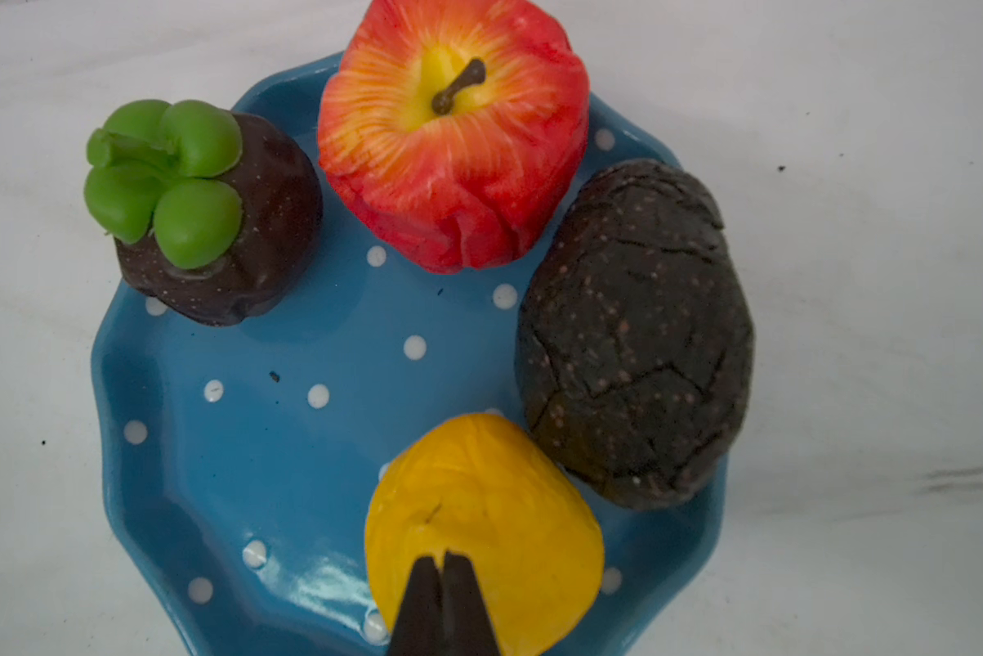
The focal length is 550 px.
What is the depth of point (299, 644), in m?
0.16
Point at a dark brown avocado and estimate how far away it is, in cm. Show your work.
Location: (636, 333)
Edges: (518, 320), (753, 347)
Size in pixels = sqrt((753 - 518)^2 + (347 - 320)^2) = 237 px
Physical size ≈ 5.0 cm
Depth = focal length * physical size / size in pixels = 550 * 5.0 / 237 = 11.6 cm
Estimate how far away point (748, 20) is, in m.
0.20
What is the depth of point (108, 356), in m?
0.18
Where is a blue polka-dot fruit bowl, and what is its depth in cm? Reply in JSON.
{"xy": [218, 495], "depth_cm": 17.7}
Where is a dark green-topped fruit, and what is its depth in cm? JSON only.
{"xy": [203, 210], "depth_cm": 13.6}
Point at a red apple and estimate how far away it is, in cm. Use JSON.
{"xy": [451, 120], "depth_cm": 12.0}
